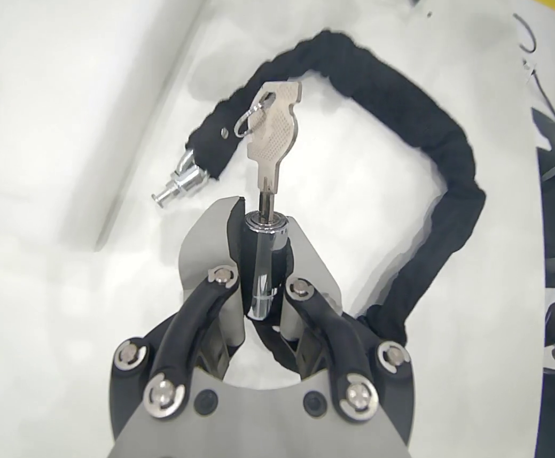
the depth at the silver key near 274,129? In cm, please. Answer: Close to 9 centimeters.
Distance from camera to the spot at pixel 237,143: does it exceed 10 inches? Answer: No
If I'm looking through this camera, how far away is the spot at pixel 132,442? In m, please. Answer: The camera is 0.05 meters from the spot at pixel 132,442.
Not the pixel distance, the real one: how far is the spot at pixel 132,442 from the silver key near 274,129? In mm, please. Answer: Around 98 millimeters, point to point.
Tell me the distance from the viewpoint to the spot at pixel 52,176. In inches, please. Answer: Roughly 4 inches from the viewpoint.
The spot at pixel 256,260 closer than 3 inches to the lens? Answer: No
